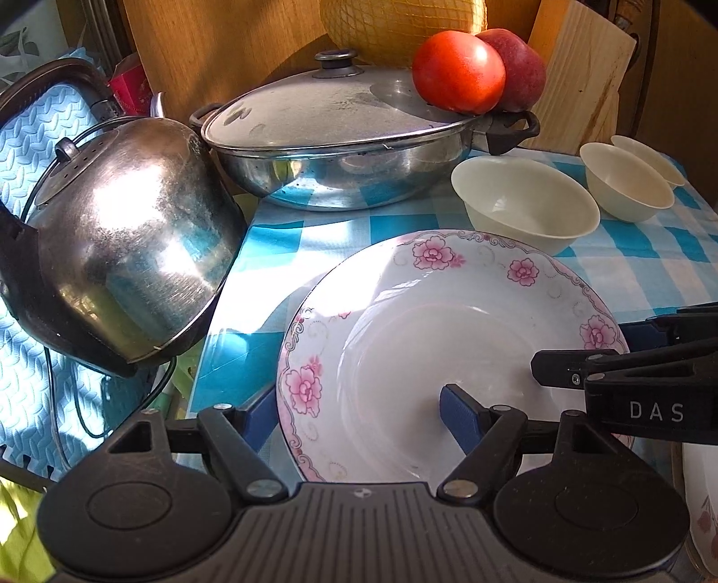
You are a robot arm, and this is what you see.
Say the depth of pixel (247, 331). 21 centimetres
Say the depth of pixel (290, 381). 15 centimetres
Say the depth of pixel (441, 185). 29 centimetres
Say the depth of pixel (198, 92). 36 centimetres
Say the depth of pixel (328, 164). 20 centimetres
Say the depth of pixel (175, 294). 24 centimetres
